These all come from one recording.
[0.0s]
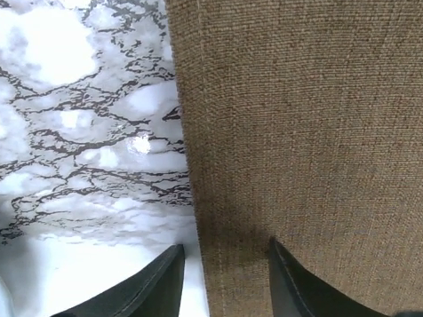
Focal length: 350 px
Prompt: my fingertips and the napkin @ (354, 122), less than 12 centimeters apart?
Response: Yes.

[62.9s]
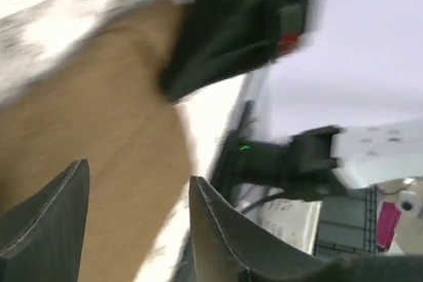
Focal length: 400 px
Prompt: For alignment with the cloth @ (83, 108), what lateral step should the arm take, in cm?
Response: Estimate: 2.9 centimeters left.

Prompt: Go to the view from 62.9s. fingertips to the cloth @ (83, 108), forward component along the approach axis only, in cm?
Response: Close to 5.3 centimeters.

